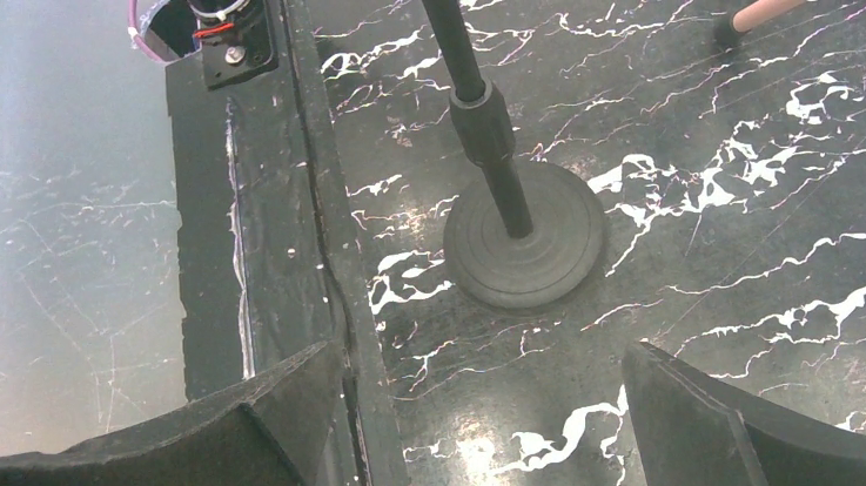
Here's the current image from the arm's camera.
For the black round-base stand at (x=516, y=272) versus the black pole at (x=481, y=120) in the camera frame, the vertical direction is down.
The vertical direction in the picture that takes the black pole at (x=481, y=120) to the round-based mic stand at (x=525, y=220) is down.
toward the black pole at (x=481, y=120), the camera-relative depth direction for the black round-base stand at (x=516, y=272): closer
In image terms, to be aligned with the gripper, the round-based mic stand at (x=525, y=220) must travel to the left.
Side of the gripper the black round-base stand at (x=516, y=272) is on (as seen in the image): right
